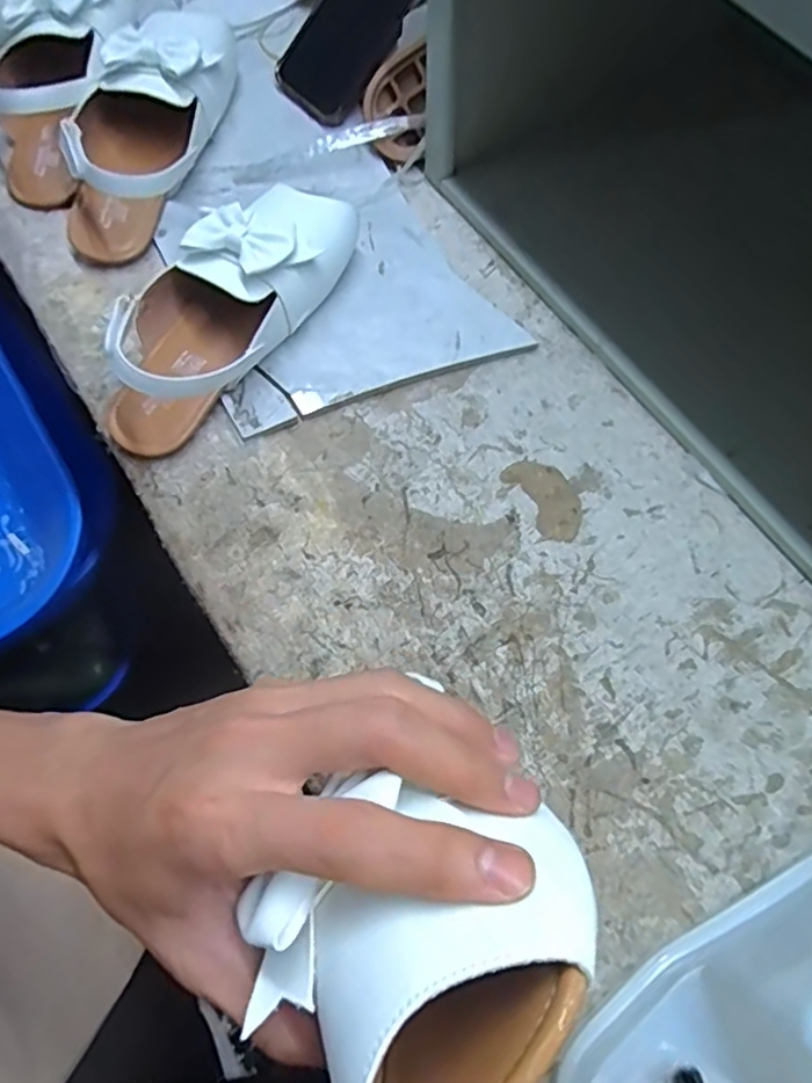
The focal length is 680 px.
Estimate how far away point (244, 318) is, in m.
0.40
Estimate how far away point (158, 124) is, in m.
0.44
